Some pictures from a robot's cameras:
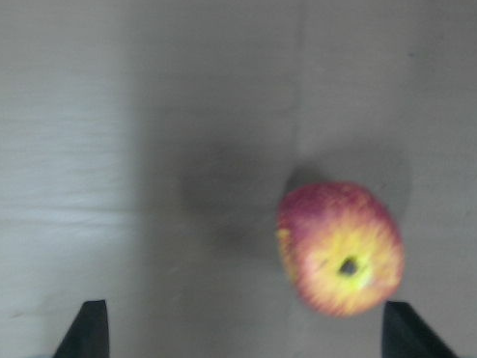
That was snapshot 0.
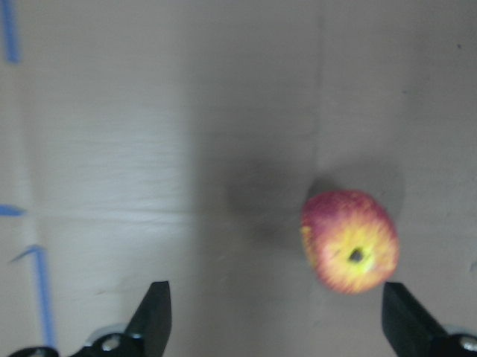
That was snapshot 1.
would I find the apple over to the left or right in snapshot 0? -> Right.
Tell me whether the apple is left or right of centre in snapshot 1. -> Right.
